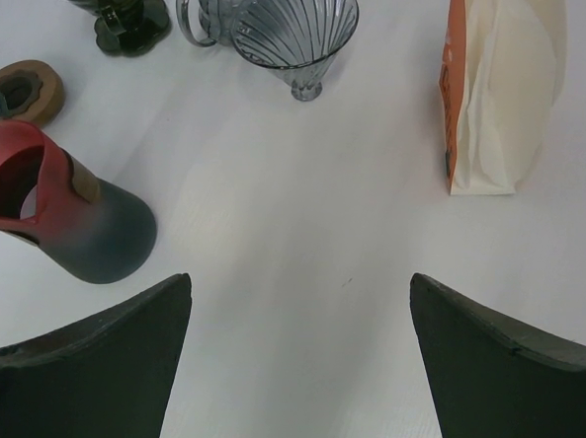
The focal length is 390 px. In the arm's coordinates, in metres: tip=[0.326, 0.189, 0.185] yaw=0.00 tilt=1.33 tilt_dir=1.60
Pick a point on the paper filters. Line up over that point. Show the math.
Paper filters: pixel (515, 79)
Going straight down, the gripper lands at: (334, 351)
Error right in the image ≈ 0.137 m
Error up in the image ≈ 0.159 m
Image right, in the arm's axes = (cos(yaw), sin(yaw)) = (cos(0.00), sin(0.00)) = (1.000, 0.000)
Image up, in the arm's axes = (-sin(yaw), cos(yaw)) = (0.000, 1.000)
Move = error right × image right + error up × image up = 0.137 × (1.000, 0.000) + 0.159 × (0.000, 1.000) = (0.137, 0.159) m
Target = tip + move = (0.326, 0.189) + (0.137, 0.159) = (0.463, 0.348) m
Length of the move = √(0.137² + 0.159²) = 0.210 m
Lined up already (within 0.02 m)? 0.210 ≥ 0.02, so no
